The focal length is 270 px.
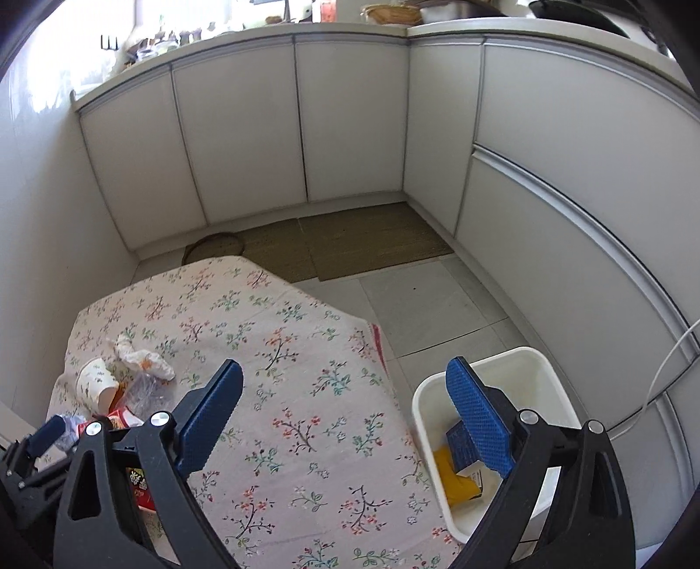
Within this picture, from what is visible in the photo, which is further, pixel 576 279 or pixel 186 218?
pixel 186 218

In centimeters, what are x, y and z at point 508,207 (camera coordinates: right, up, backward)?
(39.8, 19.9, -54.7)

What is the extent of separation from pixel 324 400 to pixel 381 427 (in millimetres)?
72

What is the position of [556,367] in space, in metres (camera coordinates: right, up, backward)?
(0.502, -0.184, -0.475)

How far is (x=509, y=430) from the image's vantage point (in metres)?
0.062

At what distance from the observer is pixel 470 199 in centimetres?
68.3

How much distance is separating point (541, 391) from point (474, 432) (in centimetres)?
34.9

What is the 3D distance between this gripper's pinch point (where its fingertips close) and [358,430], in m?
0.179

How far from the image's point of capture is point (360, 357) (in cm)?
33.6

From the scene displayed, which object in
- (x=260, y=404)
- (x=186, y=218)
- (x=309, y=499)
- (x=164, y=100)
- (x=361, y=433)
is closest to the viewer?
(x=309, y=499)

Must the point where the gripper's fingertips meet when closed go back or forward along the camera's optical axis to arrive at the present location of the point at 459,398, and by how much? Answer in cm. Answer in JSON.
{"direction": "back", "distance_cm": 3.4}

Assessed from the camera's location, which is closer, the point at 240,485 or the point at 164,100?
the point at 240,485

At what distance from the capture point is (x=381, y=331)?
683 mm

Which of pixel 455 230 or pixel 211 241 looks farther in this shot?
pixel 211 241

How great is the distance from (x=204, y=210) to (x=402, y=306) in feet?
2.564

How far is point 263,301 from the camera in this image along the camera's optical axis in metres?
0.413

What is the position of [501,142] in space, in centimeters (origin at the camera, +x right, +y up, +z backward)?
(37.4, 35.0, -49.4)

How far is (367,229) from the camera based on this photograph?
3.300 ft

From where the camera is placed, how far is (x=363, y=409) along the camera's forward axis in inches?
11.07

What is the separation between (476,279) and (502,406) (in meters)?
0.826

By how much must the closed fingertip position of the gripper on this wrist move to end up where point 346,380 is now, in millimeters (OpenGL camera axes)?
(1, -71, -178)

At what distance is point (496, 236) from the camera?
618 mm

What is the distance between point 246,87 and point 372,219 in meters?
0.691

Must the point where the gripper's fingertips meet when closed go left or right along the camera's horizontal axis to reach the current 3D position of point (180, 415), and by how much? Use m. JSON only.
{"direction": "left", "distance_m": 0.055}

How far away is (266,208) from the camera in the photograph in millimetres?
970

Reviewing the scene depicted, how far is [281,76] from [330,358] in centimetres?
84.3

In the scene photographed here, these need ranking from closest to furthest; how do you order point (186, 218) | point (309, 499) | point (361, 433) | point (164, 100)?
point (309, 499) → point (361, 433) → point (164, 100) → point (186, 218)
